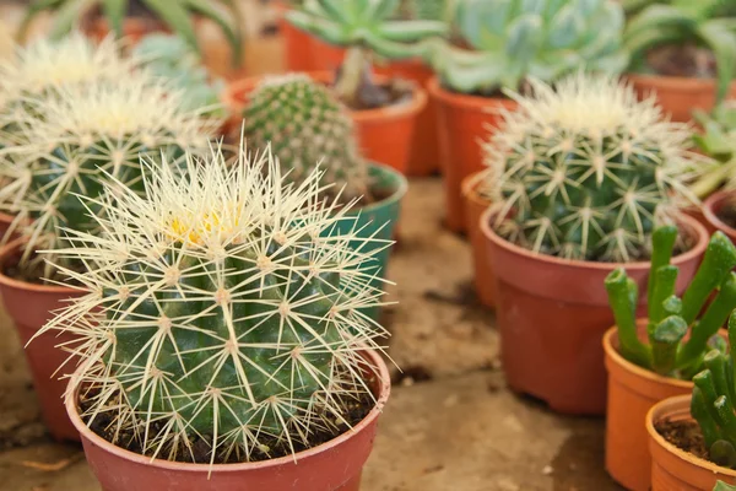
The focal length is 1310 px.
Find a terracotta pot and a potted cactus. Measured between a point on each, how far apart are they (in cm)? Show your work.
Terracotta pot: at (564, 318), depth ≈ 67.5 cm
Potted cactus: at (578, 225), depth ≈ 66.9 cm
Gap in the image plane ≈ 4.8 cm
Depth gap = 67.5 − 66.9 = 0.6 cm
Total distance = √(gap in the image plane² + depth gap²) = √(4.8² + 0.6²) = 4.8 cm
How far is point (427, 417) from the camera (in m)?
0.70
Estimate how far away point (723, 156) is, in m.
0.77
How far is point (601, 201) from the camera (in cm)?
67.0
